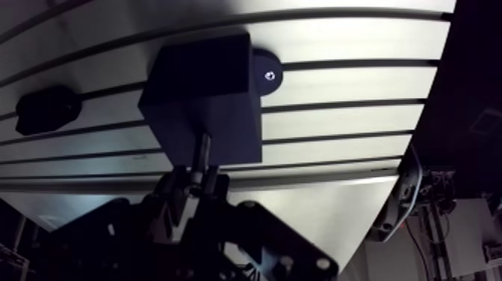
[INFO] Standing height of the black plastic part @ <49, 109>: 3.2 centimeters
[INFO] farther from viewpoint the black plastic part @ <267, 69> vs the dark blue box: the black plastic part
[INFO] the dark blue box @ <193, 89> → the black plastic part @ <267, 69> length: 7.4 centimeters
